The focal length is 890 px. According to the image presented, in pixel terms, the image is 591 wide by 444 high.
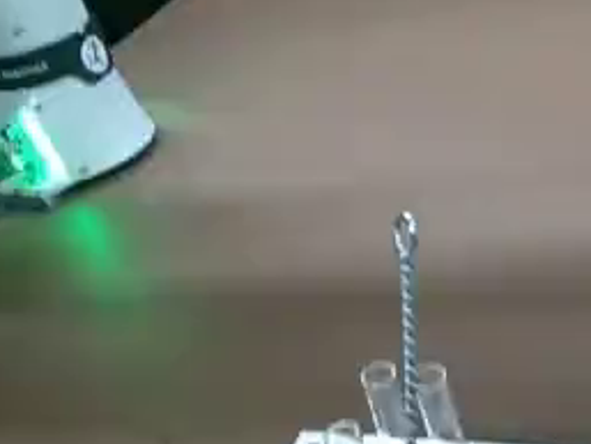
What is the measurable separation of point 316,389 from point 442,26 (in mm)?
598

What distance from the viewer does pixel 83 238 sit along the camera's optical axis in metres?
0.886

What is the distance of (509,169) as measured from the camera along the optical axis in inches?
29.65

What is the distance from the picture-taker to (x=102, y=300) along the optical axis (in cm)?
78.1

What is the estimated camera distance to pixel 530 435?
0.507m

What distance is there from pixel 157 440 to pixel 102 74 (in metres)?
0.468

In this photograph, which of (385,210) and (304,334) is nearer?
(304,334)

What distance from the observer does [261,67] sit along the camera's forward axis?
3.680 ft

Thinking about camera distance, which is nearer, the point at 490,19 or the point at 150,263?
the point at 150,263

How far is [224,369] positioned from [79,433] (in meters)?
0.104

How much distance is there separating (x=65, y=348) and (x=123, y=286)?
2.92 inches

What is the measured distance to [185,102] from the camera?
1098 mm

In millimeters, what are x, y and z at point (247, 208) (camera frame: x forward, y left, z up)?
(836, 41, 13)

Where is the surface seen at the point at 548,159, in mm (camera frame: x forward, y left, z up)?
(744, -217, 54)

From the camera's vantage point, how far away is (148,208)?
897mm

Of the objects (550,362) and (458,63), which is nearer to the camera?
(550,362)

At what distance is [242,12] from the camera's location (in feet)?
4.353
